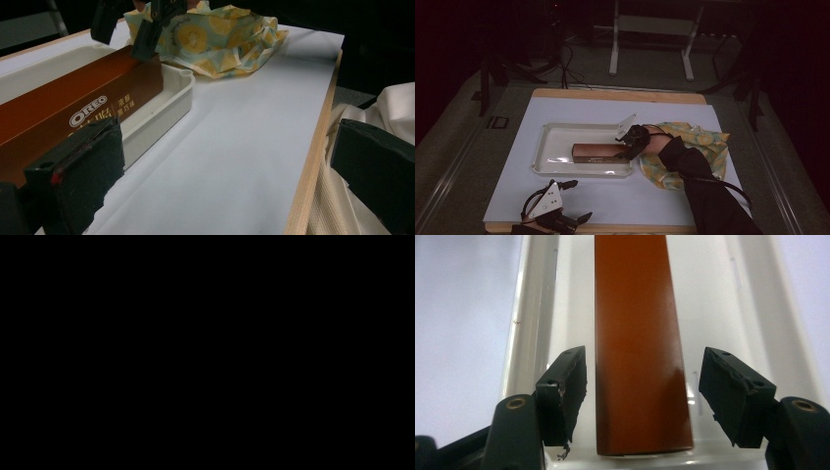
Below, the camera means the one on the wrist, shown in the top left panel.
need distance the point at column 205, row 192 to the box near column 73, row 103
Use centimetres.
Roughly 13.8cm.
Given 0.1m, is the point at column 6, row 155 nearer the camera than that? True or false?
False
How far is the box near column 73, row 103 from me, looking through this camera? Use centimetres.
About 18.5cm.
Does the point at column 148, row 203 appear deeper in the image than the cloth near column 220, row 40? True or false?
False
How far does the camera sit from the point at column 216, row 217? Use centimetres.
Depth: 16.4cm.
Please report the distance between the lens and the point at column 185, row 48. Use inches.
The point at column 185, row 48 sits about 12.1in away.
